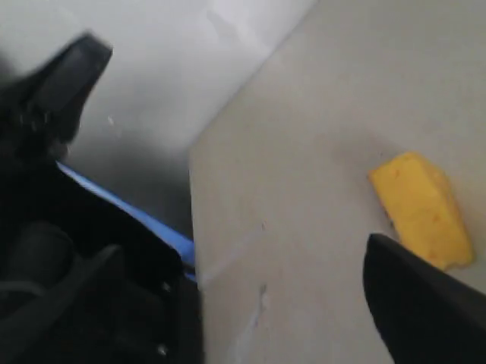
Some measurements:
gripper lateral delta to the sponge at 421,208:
right by 10 centimeters
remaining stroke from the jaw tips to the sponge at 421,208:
9 centimeters
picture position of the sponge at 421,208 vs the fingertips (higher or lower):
higher
